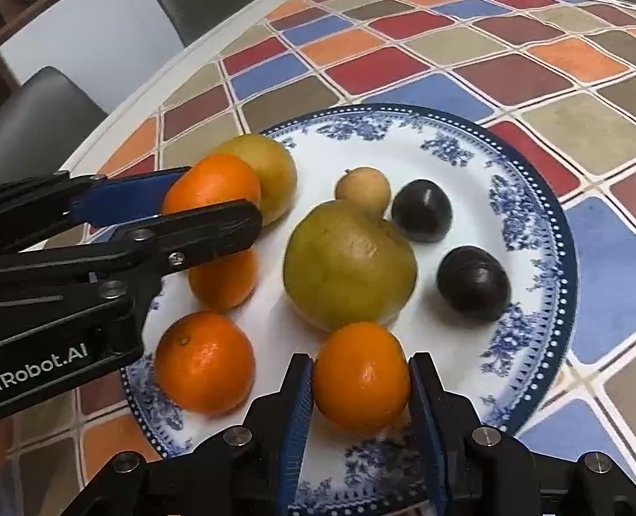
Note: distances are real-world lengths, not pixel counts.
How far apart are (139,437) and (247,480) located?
0.117 meters

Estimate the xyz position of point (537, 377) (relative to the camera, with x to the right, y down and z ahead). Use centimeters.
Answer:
(7.1, 3.9, 10.5)

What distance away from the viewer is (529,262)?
5.25 inches

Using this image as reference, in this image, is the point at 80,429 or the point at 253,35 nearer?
the point at 80,429

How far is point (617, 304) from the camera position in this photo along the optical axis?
120mm

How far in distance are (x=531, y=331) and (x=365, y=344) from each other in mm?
61

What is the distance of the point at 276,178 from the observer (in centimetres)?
17.5

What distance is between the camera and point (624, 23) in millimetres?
249

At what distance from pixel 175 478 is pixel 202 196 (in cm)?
10.0

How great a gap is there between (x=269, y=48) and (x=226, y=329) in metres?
0.347

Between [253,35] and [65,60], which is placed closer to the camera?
[253,35]

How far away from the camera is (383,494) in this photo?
101 mm

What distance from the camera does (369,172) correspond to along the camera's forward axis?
0.547 feet

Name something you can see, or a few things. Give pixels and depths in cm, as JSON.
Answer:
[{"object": "orange", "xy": [361, 376], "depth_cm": 10.3}]

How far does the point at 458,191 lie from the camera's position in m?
0.170

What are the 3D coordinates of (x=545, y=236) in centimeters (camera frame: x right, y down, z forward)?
(9.1, -0.9, 13.5)

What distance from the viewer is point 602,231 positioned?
0.140 m

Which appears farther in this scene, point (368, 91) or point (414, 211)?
point (368, 91)
